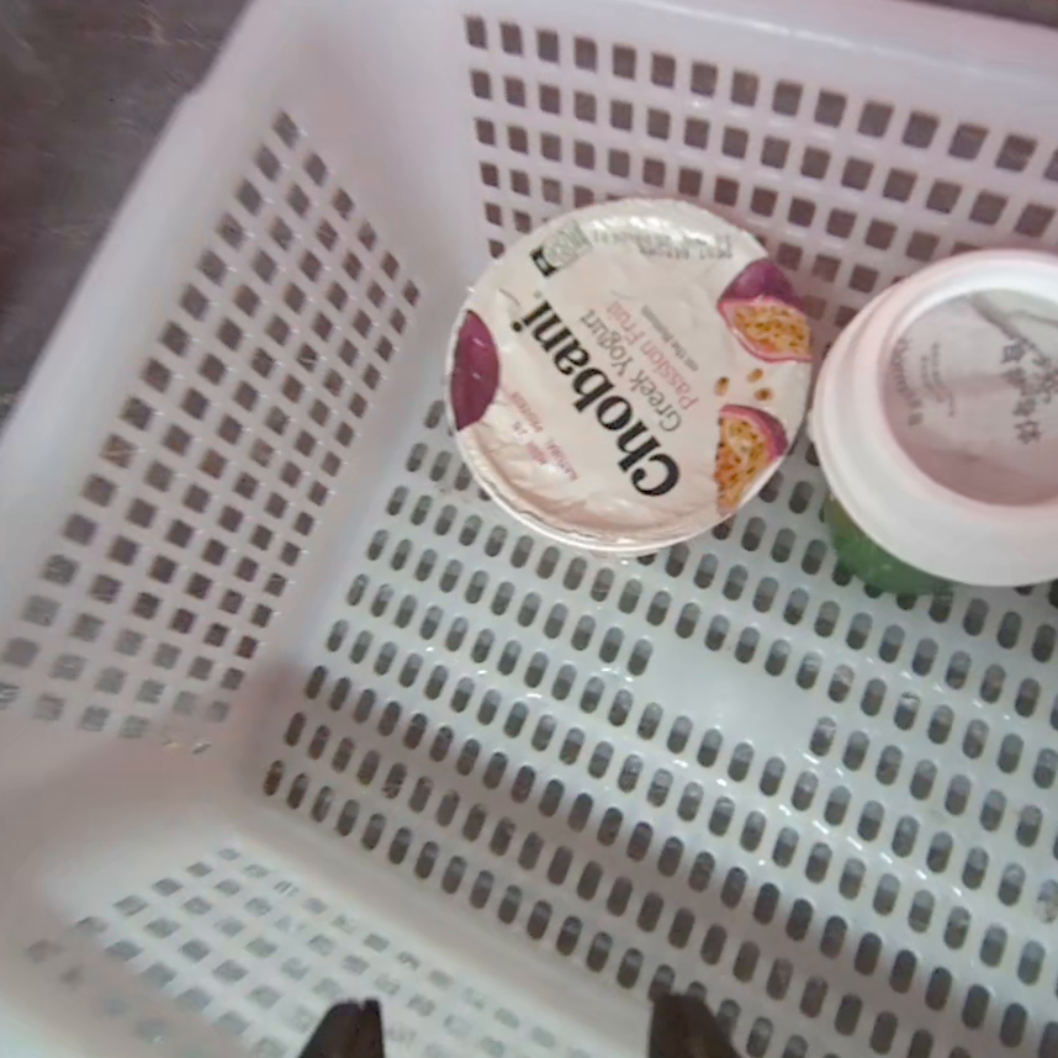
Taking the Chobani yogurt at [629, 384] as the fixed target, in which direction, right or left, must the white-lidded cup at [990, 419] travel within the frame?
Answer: Left.
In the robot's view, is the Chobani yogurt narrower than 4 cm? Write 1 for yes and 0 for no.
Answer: 0
